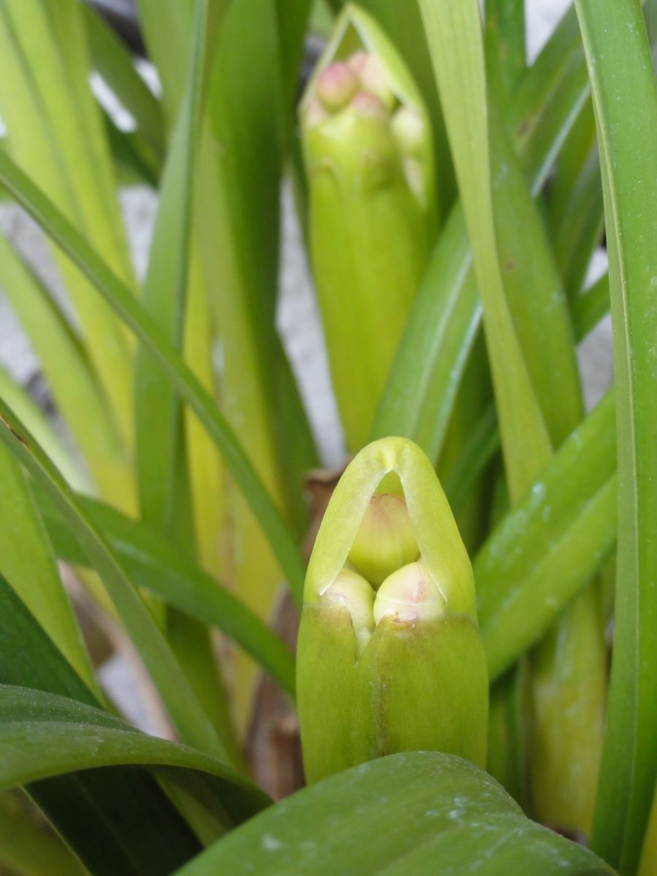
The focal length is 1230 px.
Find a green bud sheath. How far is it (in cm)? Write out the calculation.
Pixel: (366, 209)
Opposite edges: (359, 9), (359, 447)
Apparent span = 447 − 9 = 438 px
Physical span ≈ 9.3 cm
Distance from the camera = focal length × physical span ÷ apparent span = 1230 × 9.3 ÷ 438 = 26.1 cm
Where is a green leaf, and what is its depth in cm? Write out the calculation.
Pixel: (451, 255)
Opposite edges: (395, 433), (574, 13)
Apparent span = √((574 − 395)² + (433 − 13)²) = 457 px
Physical span ≈ 9.0 cm
Distance from the camera = focal length × physical span ÷ apparent span = 1230 × 9.0 ÷ 457 = 24.2 cm
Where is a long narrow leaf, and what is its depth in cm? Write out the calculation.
Pixel: (178, 585)
Opposite edges: (50, 506), (293, 662)
Apparent span = √((293 − 50)² + (662 − 506)²) = 289 px
Physical span ≈ 5.7 cm
Distance from the camera = focal length × physical span ÷ apparent span = 1230 × 5.7 ÷ 289 = 24.3 cm
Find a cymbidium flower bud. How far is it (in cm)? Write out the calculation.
Pixel: (391, 627)
Opposite edges: (386, 753), (391, 438)
Apparent span = √((391 − 386)² + (753 − 438)²) = 315 px
Physical span ≈ 4.5 cm
Distance from the camera = focal length × physical span ÷ apparent span = 1230 × 4.5 ÷ 315 = 17.6 cm
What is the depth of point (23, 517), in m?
0.202
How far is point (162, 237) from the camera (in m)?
0.255
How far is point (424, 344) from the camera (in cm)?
24.2
